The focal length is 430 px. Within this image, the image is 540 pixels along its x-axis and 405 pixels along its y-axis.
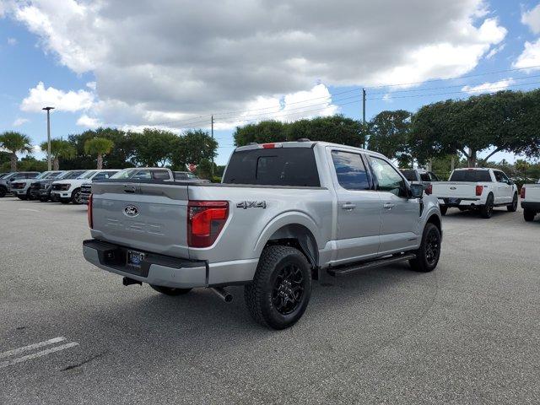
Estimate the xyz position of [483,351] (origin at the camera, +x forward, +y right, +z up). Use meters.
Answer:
(3.65, 1.83, -1.27)

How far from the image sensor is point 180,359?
3486mm

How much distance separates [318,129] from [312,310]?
143 ft

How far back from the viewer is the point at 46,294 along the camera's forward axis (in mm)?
5289

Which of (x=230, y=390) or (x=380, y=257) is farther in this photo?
(x=380, y=257)

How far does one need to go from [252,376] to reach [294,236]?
1533 millimetres

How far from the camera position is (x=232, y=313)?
4598mm

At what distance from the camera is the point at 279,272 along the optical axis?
13.3 ft

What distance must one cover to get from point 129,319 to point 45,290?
1742 mm

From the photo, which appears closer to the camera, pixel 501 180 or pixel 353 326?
pixel 353 326

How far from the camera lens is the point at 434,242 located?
6.83 meters

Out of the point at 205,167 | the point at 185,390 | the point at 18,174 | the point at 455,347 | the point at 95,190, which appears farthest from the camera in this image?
the point at 205,167

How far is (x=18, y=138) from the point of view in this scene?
4494cm

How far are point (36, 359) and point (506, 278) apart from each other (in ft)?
19.8

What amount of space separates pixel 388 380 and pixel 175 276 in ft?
5.93

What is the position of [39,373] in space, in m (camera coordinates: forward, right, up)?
(3.22, -1.74, -1.29)

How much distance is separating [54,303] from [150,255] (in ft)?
6.34

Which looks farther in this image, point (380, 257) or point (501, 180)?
point (501, 180)

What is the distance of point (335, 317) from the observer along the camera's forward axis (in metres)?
4.50

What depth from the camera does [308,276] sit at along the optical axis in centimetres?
431

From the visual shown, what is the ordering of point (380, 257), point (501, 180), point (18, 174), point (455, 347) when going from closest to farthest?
point (455, 347) → point (380, 257) → point (501, 180) → point (18, 174)

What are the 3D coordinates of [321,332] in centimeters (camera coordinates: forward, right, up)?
(408, 49, -124)

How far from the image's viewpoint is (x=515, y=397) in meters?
2.91
